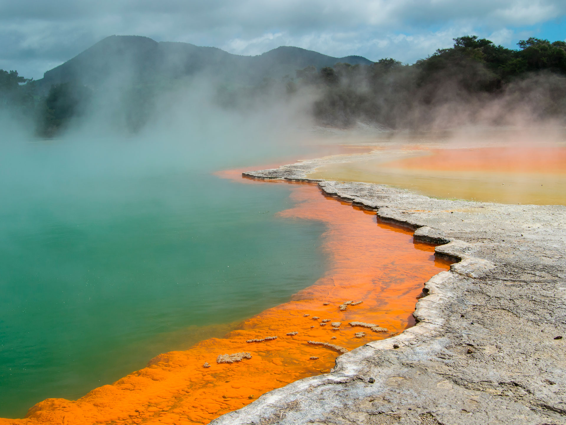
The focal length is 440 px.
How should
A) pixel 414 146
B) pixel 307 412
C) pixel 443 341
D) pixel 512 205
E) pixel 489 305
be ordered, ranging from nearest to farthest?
pixel 307 412, pixel 443 341, pixel 489 305, pixel 512 205, pixel 414 146

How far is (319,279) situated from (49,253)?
130 inches

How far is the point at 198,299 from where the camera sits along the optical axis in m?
3.71

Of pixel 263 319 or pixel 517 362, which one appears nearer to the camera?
pixel 517 362

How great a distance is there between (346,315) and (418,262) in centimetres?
133

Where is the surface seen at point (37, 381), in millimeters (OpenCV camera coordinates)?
(-1519, 1043, 2701)

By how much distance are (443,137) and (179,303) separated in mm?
21241

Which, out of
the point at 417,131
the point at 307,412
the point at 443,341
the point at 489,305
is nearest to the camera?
the point at 307,412

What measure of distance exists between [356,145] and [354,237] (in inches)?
603

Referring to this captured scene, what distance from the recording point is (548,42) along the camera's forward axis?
2803 centimetres

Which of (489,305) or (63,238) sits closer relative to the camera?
(489,305)

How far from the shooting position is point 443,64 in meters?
29.2

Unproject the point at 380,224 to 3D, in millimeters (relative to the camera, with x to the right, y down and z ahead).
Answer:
(1235, 148, 5531)

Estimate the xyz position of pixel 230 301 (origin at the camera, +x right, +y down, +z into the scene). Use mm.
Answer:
(-436, 740, 3633)

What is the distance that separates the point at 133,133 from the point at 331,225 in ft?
91.2

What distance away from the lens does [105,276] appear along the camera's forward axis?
4.36 m

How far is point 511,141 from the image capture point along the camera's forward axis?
1839 centimetres

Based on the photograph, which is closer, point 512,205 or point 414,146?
point 512,205

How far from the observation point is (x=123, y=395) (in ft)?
7.94

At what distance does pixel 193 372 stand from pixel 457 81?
29.6 metres

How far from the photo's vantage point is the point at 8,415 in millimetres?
2414

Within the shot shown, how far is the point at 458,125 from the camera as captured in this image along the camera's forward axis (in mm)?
26125

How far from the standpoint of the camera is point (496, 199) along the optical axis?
6.46 m
